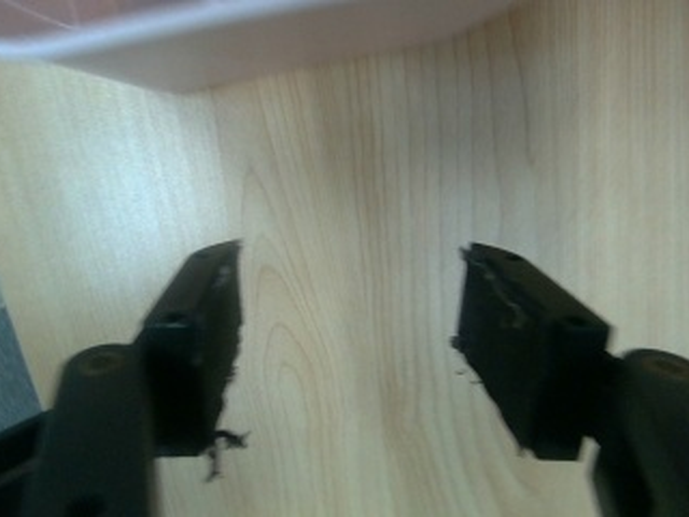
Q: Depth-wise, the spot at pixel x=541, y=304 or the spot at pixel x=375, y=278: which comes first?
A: the spot at pixel x=541, y=304
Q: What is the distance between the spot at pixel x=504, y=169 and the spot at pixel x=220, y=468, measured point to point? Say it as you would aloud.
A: eight inches
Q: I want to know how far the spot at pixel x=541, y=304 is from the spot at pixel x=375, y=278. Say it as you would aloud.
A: six inches
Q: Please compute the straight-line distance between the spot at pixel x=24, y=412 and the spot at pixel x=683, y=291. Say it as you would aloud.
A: thirty-nine inches
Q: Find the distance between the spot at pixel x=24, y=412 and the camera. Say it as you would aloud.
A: thirty-two inches
